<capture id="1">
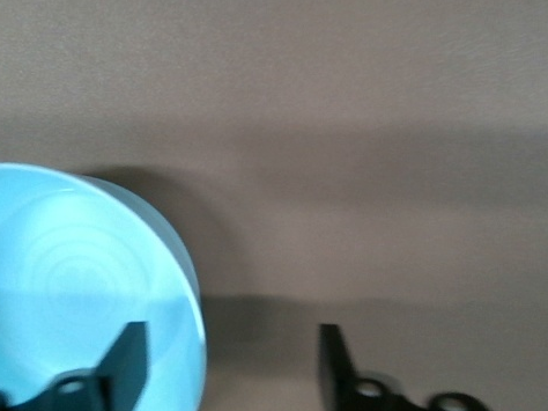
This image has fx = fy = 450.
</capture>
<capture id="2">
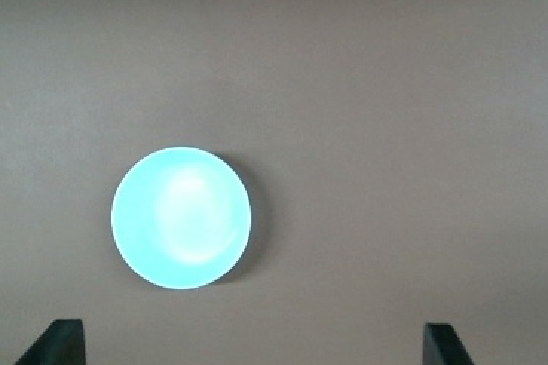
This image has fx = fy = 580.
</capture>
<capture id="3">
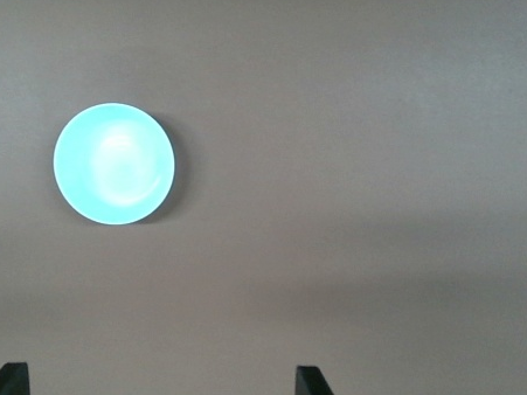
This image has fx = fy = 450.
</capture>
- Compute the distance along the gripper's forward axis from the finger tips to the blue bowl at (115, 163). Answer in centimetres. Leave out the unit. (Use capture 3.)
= 32.9
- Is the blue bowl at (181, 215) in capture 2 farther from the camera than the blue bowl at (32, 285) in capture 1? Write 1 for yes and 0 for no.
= 1
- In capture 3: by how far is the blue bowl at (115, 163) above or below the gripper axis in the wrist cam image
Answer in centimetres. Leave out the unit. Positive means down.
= -7.3
